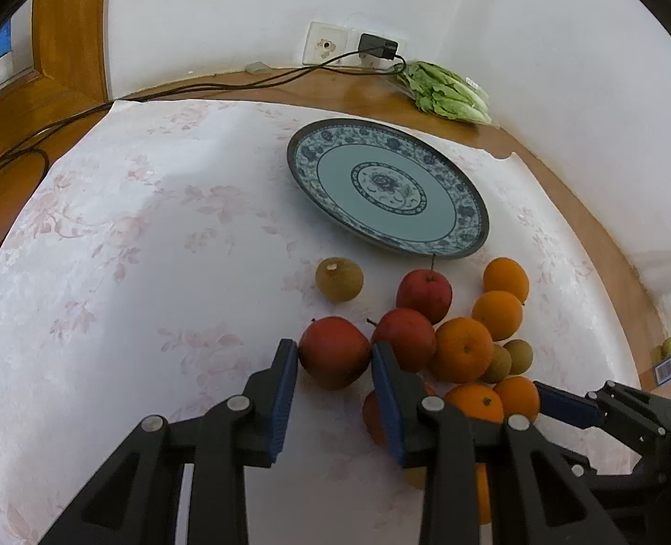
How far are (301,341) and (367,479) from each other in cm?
7.2

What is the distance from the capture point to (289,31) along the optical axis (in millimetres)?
354

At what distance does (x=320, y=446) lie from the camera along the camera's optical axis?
112mm

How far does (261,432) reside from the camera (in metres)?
0.07

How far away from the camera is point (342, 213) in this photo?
0.19m

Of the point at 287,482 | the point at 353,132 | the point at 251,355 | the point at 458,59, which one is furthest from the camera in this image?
the point at 458,59

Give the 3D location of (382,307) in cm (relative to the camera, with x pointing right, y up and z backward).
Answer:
(2.7, -2.0, -16.5)

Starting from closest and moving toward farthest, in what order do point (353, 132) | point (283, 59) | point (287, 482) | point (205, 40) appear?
point (287, 482) → point (353, 132) → point (205, 40) → point (283, 59)

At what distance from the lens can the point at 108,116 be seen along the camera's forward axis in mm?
224

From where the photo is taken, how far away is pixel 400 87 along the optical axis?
418 millimetres

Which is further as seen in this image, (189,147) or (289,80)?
(289,80)

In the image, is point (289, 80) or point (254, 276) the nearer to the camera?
point (254, 276)

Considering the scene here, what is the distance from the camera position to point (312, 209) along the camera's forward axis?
0.644ft

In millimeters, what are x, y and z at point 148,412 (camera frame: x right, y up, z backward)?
(-83, -62, -98)

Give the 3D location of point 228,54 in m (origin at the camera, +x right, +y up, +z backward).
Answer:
(-0.162, 0.336, -0.329)

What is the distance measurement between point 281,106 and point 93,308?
0.974 ft

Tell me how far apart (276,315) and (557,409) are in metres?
0.18

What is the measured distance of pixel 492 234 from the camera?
243 mm

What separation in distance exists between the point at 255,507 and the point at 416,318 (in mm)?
114

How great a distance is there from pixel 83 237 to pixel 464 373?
0.775 feet

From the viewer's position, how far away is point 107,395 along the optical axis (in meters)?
0.09

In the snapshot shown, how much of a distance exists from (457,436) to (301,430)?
0.07 metres

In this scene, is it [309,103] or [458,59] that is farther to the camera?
[458,59]
